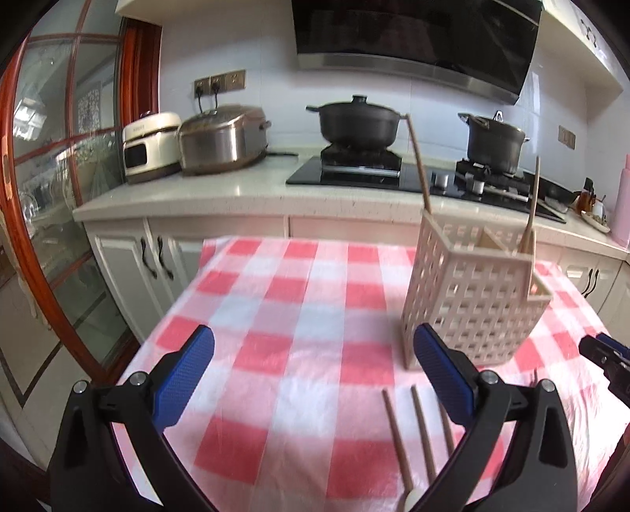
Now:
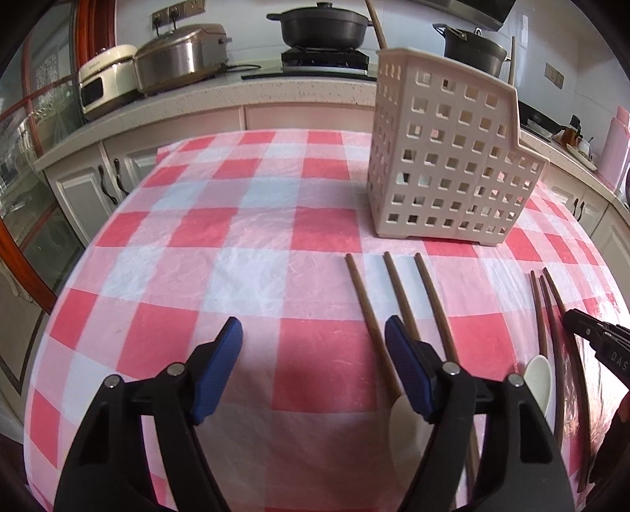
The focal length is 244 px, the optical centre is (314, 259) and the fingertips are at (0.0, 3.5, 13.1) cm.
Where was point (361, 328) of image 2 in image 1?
[390, 446]
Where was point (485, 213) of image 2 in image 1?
[495, 347]
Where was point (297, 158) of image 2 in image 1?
[340, 282]
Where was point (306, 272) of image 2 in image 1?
[352, 404]
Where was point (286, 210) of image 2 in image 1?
[334, 344]
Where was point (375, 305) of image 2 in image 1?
[401, 429]
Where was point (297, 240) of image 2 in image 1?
[345, 374]
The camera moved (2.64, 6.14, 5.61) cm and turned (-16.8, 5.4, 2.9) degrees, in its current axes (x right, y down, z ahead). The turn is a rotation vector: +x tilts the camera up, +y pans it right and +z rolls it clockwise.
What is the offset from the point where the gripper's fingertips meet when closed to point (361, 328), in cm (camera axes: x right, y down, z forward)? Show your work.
Same point in image 1: (390, 446)
Lens distortion: too large to triangulate
Depth by eye: about 14.5 cm
Right of the camera: about 2.9 cm
Down from the camera: about 4.3 cm
From the fingertips = (right, down, depth) - fingertips = (2.9, 4.3, 14.5) - (0.0, 3.5, 13.1) = (2.9, 0.8, 1.4) cm
If I closed now, would that point be between the fingertips? maybe
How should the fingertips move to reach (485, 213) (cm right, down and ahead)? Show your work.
Same point in image 1: (495, 347)
Lens distortion: too large to triangulate
Depth by eye: about 17.2 cm
Right of the camera: about 15.0 cm
Down from the camera: about -4.0 cm
From the fingertips = (right, down, depth) - fingertips = (15.0, -4.0, 17.2) - (0.0, 3.5, 13.1) = (15.0, -7.5, 4.1) cm
If I closed now, would that point be between the fingertips? no
